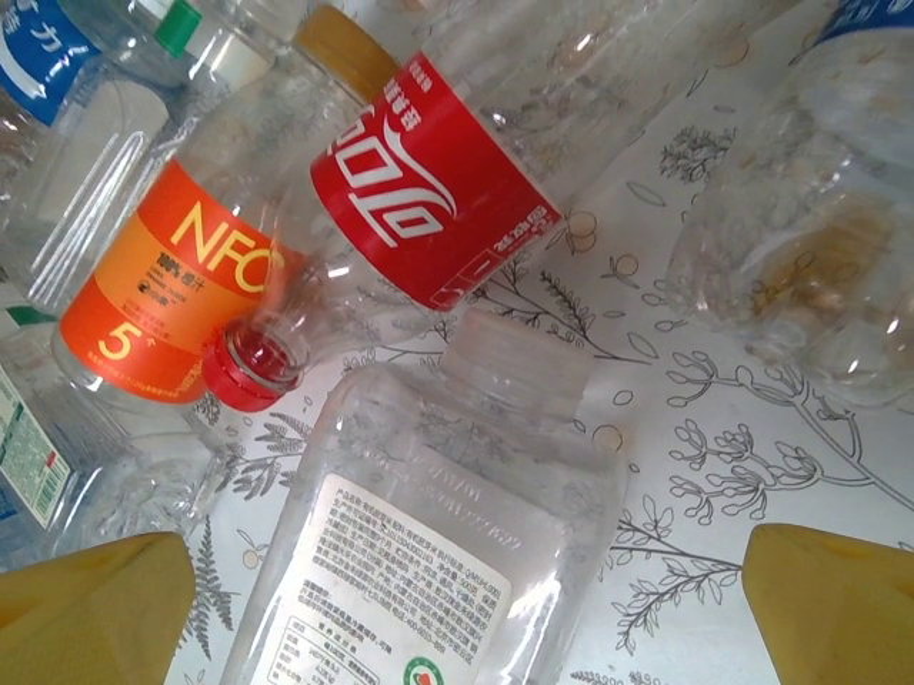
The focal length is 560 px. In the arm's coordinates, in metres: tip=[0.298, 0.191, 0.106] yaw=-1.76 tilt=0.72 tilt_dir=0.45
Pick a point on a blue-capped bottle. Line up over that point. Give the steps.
Blue-capped bottle: at (49, 36)
Where the gripper would land: (562, 504)
Offset right in the image ≈ -0.195 m
Offset up in the image ≈ 0.174 m
Image right, in the arm's axes = (cos(yaw), sin(yaw)) = (cos(-1.76), sin(-1.76)) = (-0.188, -0.982)
Image up, in the arm's axes = (-sin(yaw), cos(yaw)) = (0.982, -0.188)
Move = offset right × image right + offset up × image up = -0.195 × (-0.188, -0.982) + 0.174 × (0.982, -0.188) = (0.208, 0.159) m
New position = tip + move = (0.298, 0.191) + (0.208, 0.159) = (0.506, 0.350) m
Distance to move = √(0.208² + 0.159²) = 0.262 m
Already lined up (within 0.02 m)? 0.262 ≥ 0.02, so no
